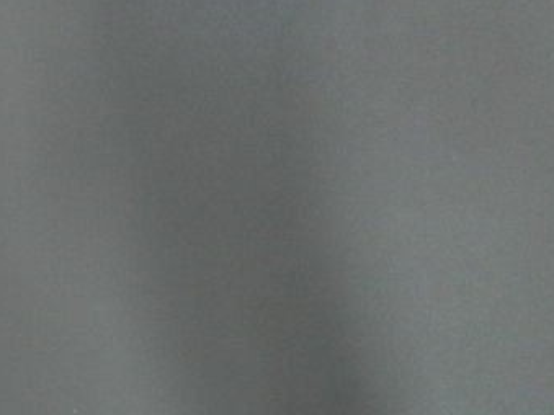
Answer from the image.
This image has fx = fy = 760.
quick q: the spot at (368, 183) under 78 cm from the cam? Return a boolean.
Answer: True
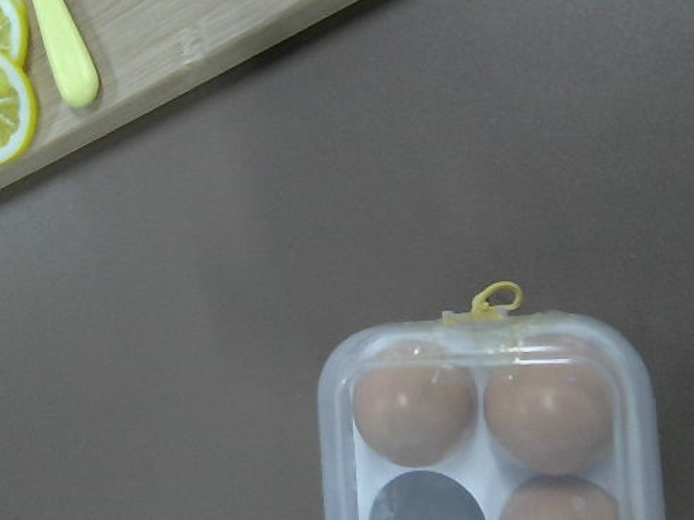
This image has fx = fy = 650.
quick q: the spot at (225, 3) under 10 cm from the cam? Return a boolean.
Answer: False
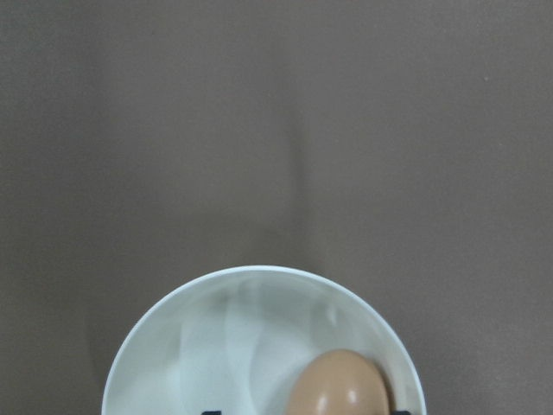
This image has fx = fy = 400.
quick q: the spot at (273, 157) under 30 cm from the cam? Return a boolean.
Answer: True
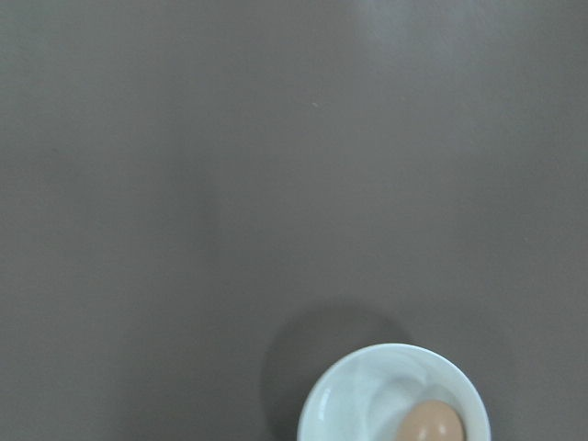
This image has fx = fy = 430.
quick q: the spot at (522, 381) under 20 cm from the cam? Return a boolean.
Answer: False
